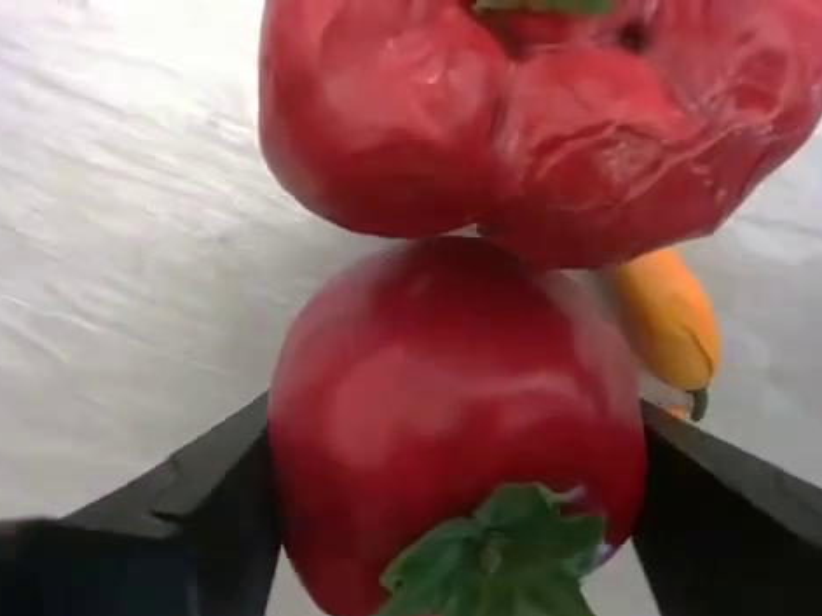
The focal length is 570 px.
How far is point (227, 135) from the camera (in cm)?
12.4
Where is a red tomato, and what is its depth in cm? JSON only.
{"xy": [451, 438], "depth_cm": 7.6}
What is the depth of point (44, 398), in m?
0.141
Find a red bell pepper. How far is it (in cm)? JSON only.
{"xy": [547, 105], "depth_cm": 5.7}
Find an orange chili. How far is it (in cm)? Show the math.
Location: (669, 323)
Opposite edges: (639, 351), (714, 318)
Size in pixels = √((714 - 639)² + (351 - 318)²) = 82 px
Physical size ≈ 1.7 cm
Depth = focal length × physical size / size in pixels = 570 × 1.7 / 82 = 11.8 cm
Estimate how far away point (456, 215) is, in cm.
6.4
